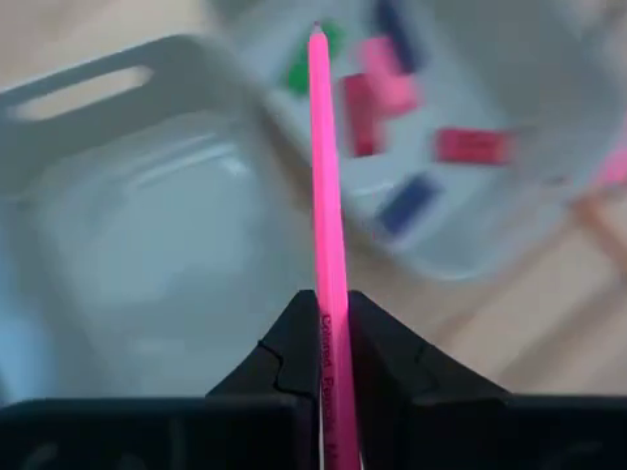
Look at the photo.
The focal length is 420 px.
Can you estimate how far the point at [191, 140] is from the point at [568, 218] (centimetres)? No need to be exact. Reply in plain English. Straight-line distance, the point at [568, 218] to the point at [191, 140]: 25 centimetres.
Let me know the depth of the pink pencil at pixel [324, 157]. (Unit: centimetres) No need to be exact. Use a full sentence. As far as I can tell, the pink pencil at pixel [324, 157] is 11 centimetres from the camera.
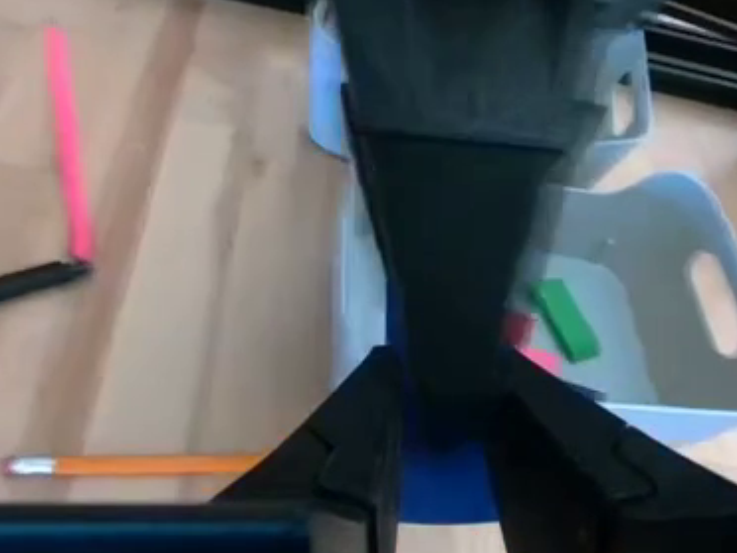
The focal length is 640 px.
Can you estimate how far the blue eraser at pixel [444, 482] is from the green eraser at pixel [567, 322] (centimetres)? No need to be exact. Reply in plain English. Straight-line distance, the green eraser at pixel [567, 322] to the blue eraser at pixel [444, 482]: 27 centimetres.
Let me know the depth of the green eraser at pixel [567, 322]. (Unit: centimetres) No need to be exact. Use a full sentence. As far as I can tell, the green eraser at pixel [567, 322] is 35 centimetres from the camera.
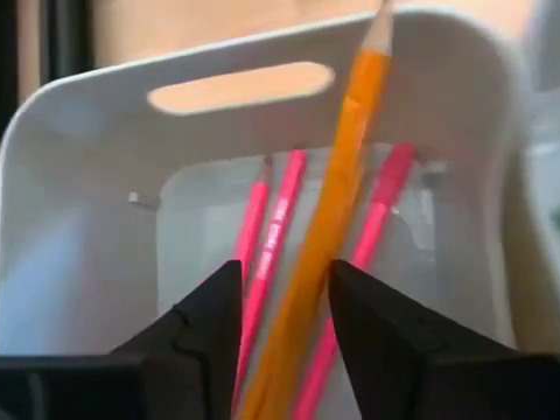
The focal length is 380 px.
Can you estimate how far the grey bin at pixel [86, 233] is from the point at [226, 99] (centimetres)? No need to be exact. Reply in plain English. Straight-line distance, the point at [226, 99] to the grey bin at pixel [86, 233]: 9 centimetres.
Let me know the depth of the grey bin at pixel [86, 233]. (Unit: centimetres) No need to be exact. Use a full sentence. As far as I can tell, the grey bin at pixel [86, 233] is 14 centimetres from the camera.
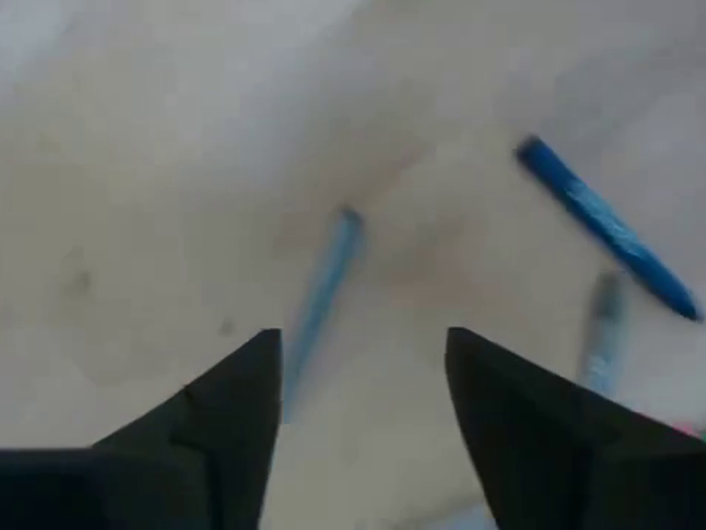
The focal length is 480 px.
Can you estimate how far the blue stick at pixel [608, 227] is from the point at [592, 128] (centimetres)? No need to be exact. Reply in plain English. Straight-line distance, the point at [592, 128] to the blue stick at pixel [608, 227]: 3 centimetres.
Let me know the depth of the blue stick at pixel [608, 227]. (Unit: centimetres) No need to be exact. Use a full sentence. As far as I can tell, the blue stick at pixel [608, 227] is 16 centimetres from the camera.
